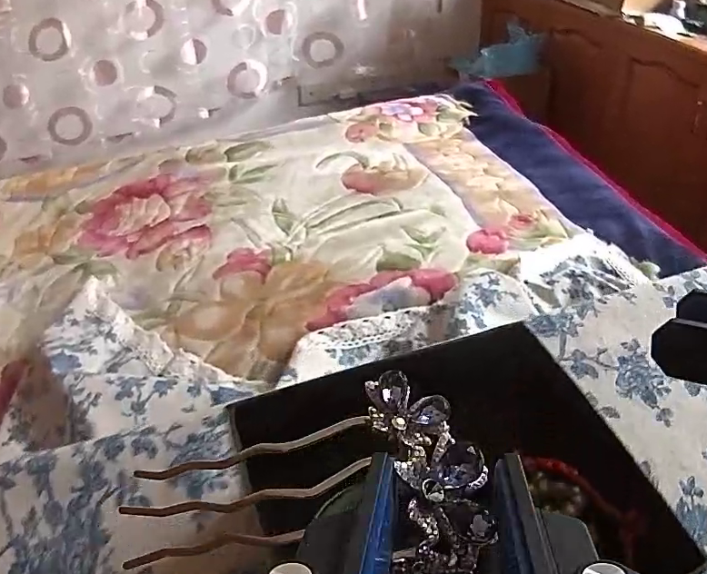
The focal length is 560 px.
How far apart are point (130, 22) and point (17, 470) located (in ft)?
5.89

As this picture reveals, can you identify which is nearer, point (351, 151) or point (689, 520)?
point (689, 520)

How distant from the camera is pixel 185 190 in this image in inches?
42.70

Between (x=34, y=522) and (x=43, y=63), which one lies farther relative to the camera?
(x=43, y=63)

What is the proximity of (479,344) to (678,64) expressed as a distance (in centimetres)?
144.9

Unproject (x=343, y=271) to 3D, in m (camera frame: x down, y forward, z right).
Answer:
(-0.023, 0.827, -0.014)

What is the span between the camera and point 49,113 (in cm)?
168.3

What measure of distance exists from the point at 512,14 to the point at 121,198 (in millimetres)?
1544

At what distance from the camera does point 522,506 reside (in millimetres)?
92

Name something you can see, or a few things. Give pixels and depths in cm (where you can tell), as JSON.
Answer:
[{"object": "floral quilt", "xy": [267, 242], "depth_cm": 91.1}, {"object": "red string bracelet", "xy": [631, 519]}, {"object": "hair comb", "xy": [440, 505], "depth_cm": 11.2}, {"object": "open black box", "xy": [494, 378], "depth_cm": 22.6}]

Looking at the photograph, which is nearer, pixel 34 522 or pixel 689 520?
pixel 689 520

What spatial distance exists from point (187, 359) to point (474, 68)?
4.587 ft

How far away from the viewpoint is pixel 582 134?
1690 mm

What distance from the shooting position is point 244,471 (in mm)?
181

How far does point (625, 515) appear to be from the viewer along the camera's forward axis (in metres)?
0.17

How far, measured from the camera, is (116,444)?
253 mm

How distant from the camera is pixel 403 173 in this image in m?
1.08

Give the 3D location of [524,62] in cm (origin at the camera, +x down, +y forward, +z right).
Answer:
(-76.4, 170.2, 54.4)
